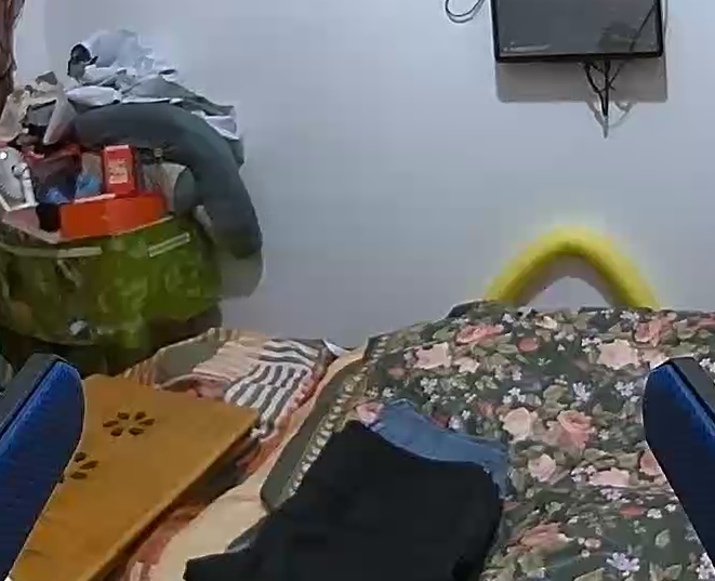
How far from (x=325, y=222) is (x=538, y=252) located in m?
0.594

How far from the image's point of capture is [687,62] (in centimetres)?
136.9

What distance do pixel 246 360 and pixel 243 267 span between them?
0.828m

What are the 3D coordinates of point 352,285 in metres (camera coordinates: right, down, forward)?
(-0.015, -0.015, 1.883)

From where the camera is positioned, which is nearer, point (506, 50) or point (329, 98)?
point (506, 50)

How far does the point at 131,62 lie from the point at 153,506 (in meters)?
1.462

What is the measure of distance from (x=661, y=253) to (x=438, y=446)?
1052 mm

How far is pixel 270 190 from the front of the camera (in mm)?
1882

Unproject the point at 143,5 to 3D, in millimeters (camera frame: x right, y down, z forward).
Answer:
(-672, -860, 1850)

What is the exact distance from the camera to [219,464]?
876 millimetres

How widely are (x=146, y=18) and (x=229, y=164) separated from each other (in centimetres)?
57.1

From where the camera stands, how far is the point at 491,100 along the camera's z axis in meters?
1.578

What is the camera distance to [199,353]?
1249 mm

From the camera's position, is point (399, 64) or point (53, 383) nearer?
point (53, 383)

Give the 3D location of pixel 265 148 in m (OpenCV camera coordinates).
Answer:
(-0.262, -0.398, 1.846)

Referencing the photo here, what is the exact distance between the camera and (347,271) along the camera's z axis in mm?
1875

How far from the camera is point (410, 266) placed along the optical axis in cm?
180.0

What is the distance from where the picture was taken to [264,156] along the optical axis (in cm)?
185.4

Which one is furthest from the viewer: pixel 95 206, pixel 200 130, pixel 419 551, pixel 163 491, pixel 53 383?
pixel 200 130

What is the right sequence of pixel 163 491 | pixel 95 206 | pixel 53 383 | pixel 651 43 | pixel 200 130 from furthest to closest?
pixel 200 130 > pixel 95 206 > pixel 651 43 > pixel 163 491 > pixel 53 383

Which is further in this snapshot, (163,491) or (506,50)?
(506,50)

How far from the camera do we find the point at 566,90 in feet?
4.931

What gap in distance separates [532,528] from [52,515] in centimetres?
54.6
